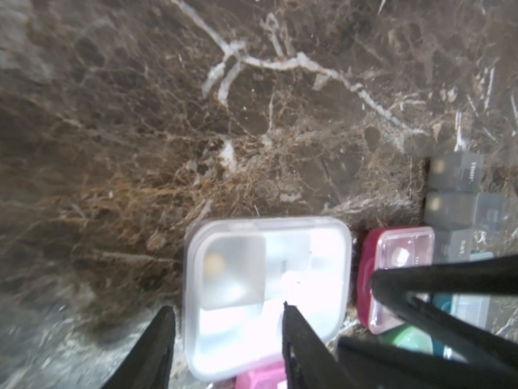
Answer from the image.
the depth move for the grey pillbox at (455, 176) to reach the pink pillbox at (258, 378), relative to the camera, is closer
To align with the gripper, the grey pillbox at (455, 176) must be shifted in the image frame to the left.
For the pink pillbox at (258, 378) versus the grey pillbox at (455, 176) in the camera frame, the vertical direction is down.
Since the green pillbox at (408, 339) won't move, the pink pillbox at (258, 378) must go to the right in the image to meet it.
Camera depth of the green pillbox at (408, 339) relative to the pink pillbox at (258, 378): farther.
The grey pillbox at (455, 176) is the target; the vertical direction the green pillbox at (408, 339) needs to travel in the image is up.
